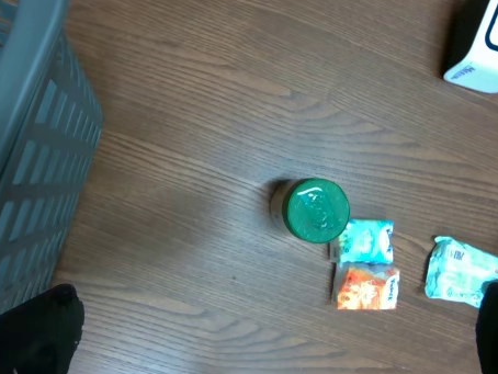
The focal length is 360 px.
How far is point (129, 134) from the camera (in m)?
0.409
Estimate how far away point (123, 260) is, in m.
0.404
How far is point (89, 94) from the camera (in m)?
0.292
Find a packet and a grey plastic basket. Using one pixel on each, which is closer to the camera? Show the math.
Packet: pixel (465, 268), depth ~ 44.1 cm
Grey plastic basket: pixel (4, 119), depth ~ 13.3 cm
Comparison: 13.3 < 44.1
Closer to the camera: grey plastic basket
